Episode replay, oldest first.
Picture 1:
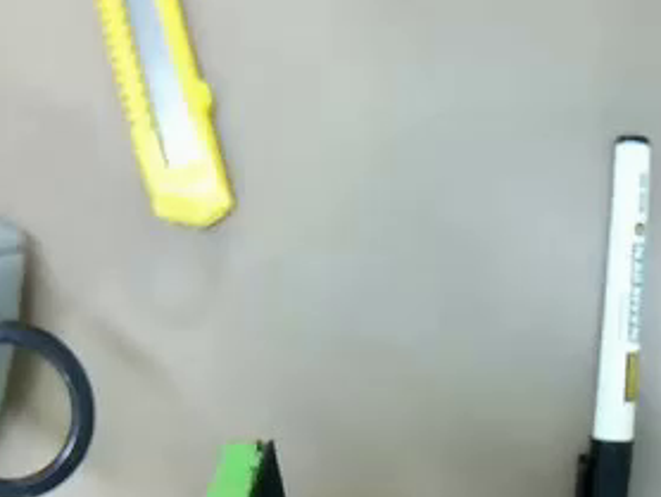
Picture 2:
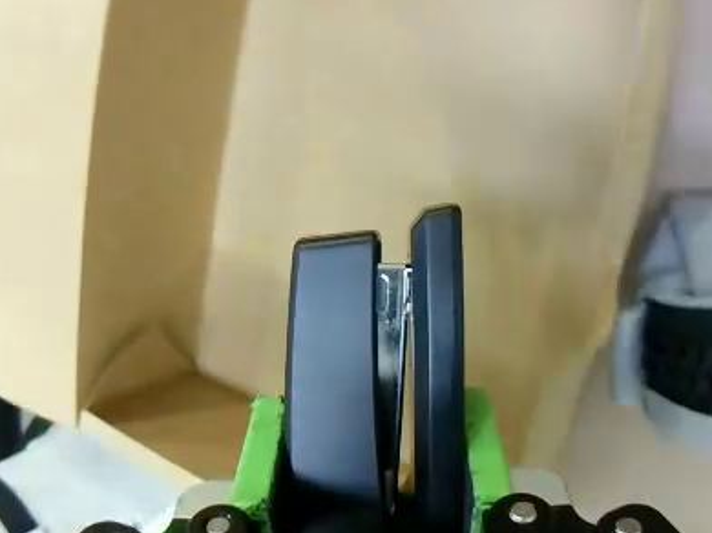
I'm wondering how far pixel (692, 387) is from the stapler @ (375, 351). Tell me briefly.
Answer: Best guess: 104 millimeters.
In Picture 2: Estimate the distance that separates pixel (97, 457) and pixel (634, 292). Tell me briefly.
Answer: Roughly 418 millimeters.
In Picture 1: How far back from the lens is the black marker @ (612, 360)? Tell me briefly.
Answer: Close to 235 millimeters.
